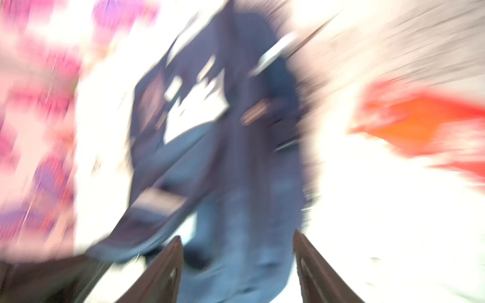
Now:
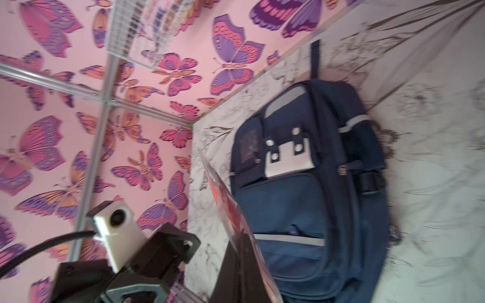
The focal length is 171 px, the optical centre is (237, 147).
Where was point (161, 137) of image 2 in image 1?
[6, 101]
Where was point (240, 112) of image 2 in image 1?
[142, 63]
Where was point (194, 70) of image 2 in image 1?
out of view
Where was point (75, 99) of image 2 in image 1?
out of view
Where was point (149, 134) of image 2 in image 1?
out of view
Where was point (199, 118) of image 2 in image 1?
[85, 76]
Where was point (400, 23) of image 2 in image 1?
out of view
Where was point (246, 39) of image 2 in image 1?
out of view
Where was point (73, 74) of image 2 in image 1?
out of view
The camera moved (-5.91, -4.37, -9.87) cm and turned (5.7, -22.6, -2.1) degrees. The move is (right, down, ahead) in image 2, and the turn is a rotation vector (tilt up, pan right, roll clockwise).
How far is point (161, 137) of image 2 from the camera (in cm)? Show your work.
In image 1: (6, 101)
Lens distortion: small
Without the rotation = (6, 101) rotated by (-5.7, 22.6, 2.1) degrees = (138, 125)
Shift in x = 138 - 161 = -23 px
Pixels from centre = 138 - 237 = -99 px
Depth = (focal length · move right - pixels from centre · move ahead) / shift = (171 · (-5.91) - (-99) · (-9.87)) / (-23) = (-1010.61 - 977.13) / (-23) = -1987.74 / (-23) = 86.4 cm
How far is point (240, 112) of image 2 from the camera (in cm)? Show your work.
In image 1: (142, 63)
Lens distortion: small, but non-square pixels can throw off triangulation
Estimated depth ≈ 63.4 cm
